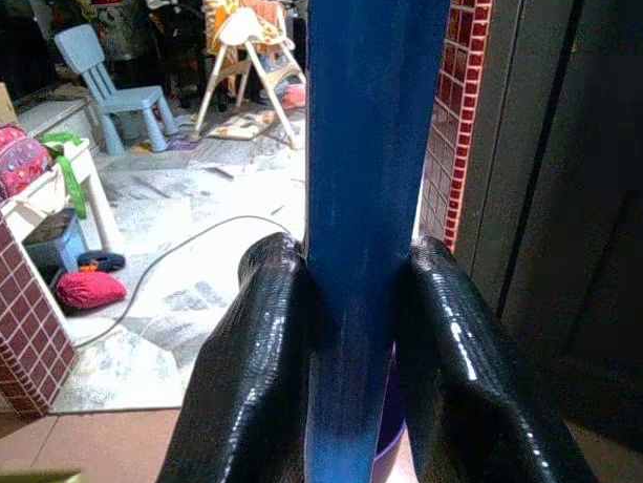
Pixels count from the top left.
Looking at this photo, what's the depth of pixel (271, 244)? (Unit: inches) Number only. 3.5
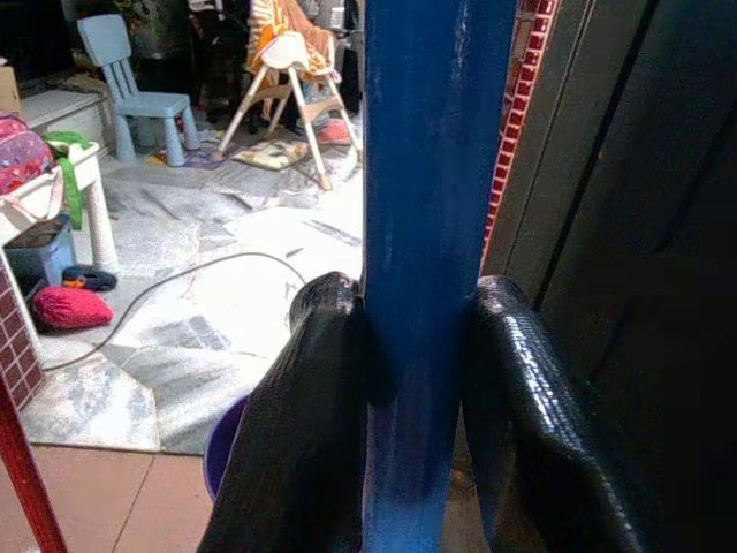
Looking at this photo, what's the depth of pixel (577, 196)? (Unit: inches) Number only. 28.0
